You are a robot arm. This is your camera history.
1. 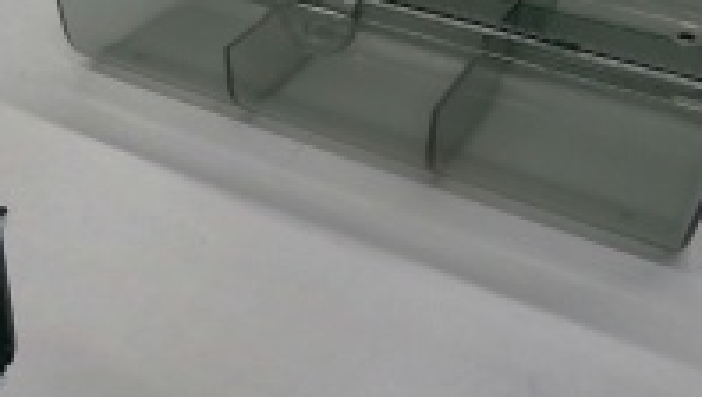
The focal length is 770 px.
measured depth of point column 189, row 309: 163 mm
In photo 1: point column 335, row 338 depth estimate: 160 mm
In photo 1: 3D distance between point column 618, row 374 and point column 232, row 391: 76 mm
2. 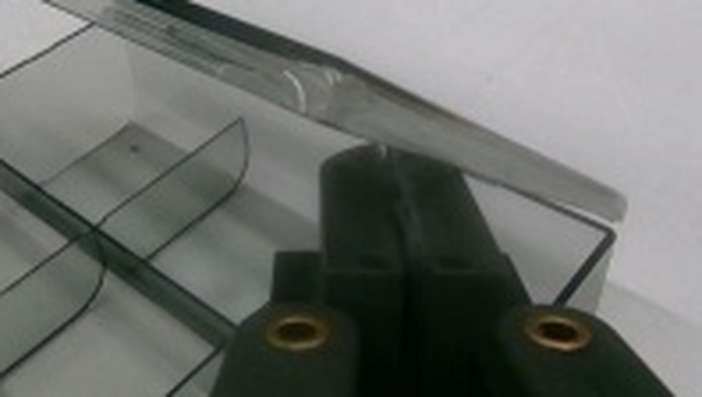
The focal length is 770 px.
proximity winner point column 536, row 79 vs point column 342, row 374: Point column 342, row 374
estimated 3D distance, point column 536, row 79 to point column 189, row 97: 126 mm
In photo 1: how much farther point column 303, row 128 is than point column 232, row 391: 55 mm
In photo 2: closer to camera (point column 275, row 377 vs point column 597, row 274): Point column 275, row 377
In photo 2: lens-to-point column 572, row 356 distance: 67 mm
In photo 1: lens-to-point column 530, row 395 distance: 151 mm
